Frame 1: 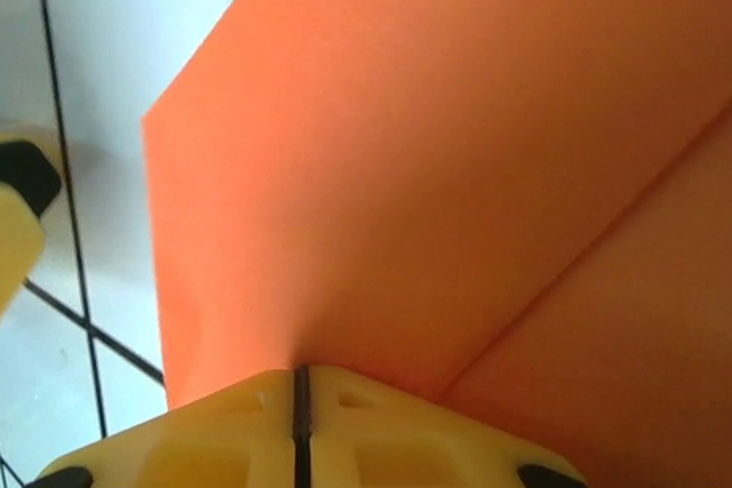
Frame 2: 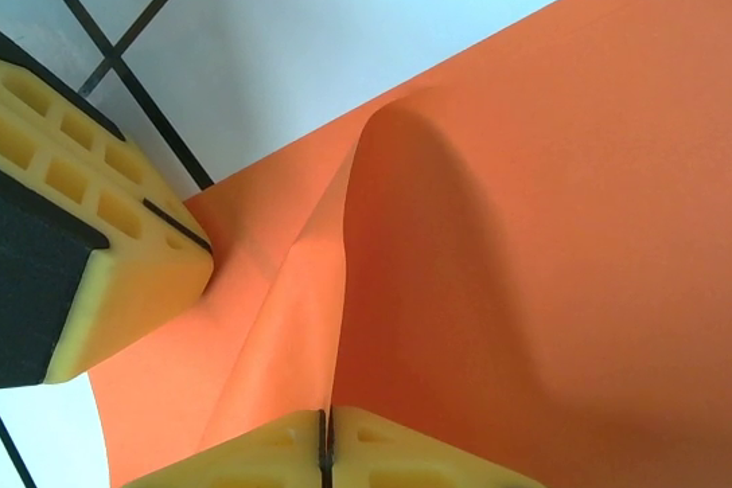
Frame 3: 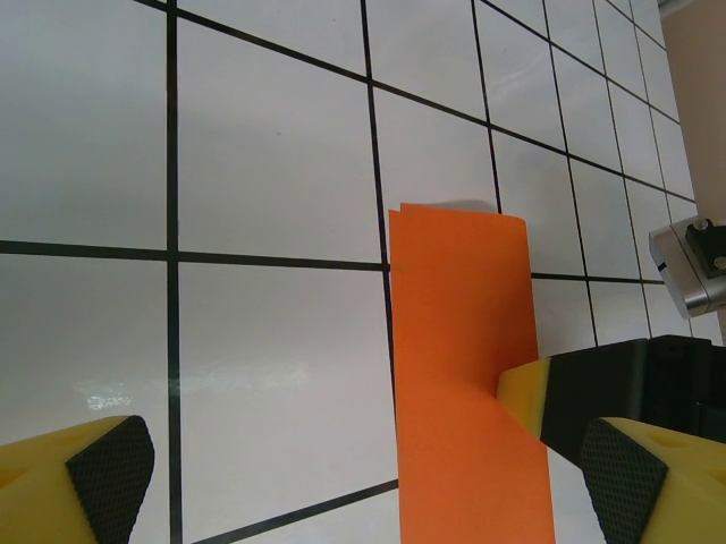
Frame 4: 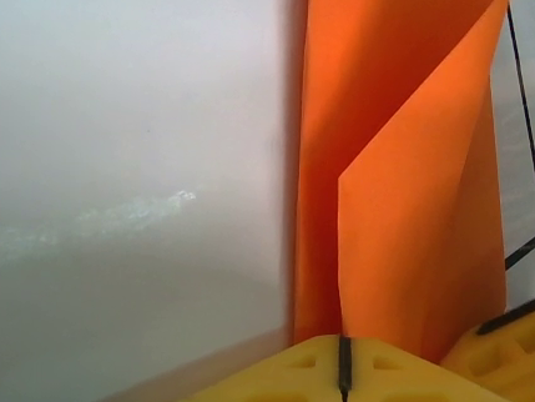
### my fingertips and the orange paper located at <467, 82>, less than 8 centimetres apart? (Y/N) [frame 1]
Y.

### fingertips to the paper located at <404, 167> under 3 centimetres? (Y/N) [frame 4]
N.

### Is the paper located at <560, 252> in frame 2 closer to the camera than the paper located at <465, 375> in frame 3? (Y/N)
Y.

